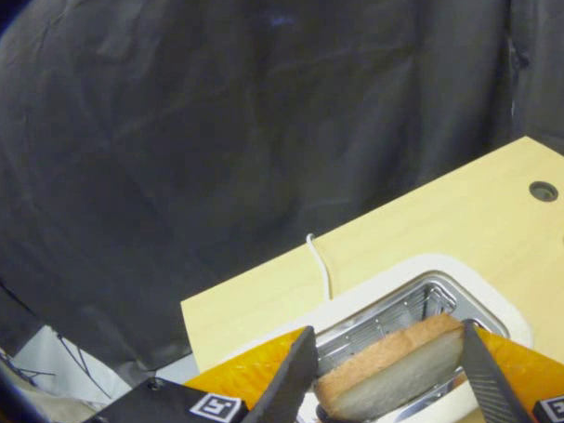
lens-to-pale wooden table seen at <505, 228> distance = 0.354 meters
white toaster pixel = <407, 307>
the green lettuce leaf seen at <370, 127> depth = no green lettuce leaf visible
